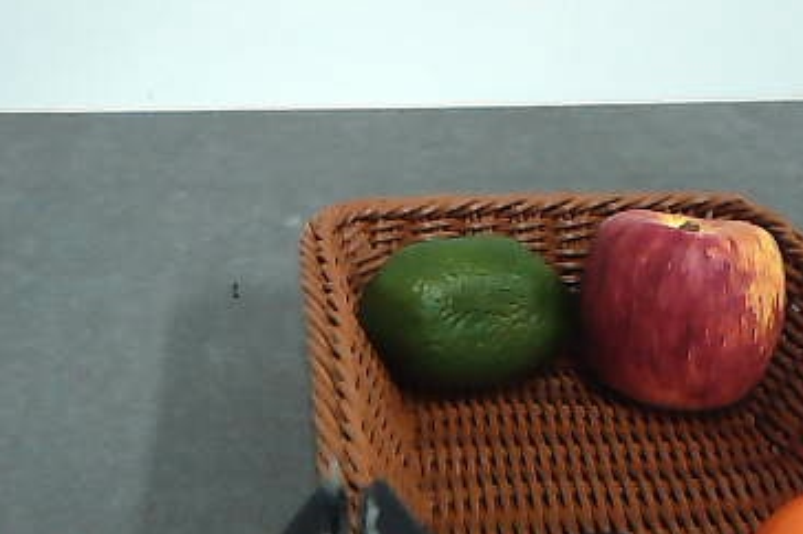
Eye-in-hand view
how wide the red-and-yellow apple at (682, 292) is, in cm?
6.8 cm
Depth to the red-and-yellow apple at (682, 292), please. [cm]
34.0 cm
